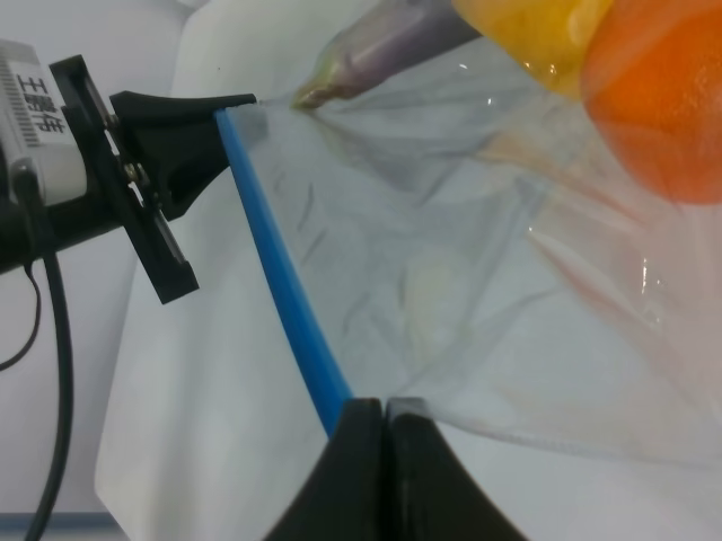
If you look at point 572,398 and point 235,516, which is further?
point 235,516

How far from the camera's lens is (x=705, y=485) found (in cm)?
23.8

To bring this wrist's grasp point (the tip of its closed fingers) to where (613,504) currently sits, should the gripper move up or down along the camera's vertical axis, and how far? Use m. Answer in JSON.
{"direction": "down", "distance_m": 0.059}

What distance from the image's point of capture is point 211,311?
585mm

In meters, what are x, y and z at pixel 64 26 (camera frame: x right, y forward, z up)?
(-0.293, 0.681, 0.241)

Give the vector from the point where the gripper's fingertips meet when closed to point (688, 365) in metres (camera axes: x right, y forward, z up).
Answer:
(0.114, 0.130, -0.004)

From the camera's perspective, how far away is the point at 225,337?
555mm

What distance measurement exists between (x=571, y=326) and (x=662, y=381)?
0.048m

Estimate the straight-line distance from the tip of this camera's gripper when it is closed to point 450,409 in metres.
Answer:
0.231

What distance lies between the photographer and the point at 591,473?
274 mm

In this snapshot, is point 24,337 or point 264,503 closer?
point 264,503

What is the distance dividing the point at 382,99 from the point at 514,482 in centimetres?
25.5

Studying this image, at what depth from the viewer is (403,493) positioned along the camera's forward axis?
8.9cm

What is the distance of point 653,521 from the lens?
251 mm

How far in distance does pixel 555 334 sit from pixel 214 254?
0.367m

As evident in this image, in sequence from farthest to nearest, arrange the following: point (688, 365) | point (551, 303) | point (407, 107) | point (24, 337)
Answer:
point (24, 337)
point (407, 107)
point (551, 303)
point (688, 365)

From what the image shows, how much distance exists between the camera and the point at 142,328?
0.708m

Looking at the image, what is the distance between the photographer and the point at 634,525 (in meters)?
0.257

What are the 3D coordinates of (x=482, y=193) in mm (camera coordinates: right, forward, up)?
(63, 363, 41)

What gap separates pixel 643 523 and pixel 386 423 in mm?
193

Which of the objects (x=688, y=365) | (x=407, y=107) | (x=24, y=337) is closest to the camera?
(x=688, y=365)

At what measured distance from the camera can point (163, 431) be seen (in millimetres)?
622

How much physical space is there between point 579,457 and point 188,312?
1.382 ft

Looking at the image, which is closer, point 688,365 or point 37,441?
point 688,365

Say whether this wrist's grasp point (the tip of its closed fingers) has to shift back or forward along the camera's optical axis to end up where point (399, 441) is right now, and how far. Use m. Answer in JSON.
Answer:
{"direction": "back", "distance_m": 0.021}

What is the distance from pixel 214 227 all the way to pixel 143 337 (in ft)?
0.552

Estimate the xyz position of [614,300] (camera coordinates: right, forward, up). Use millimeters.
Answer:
(101, 280, -12)
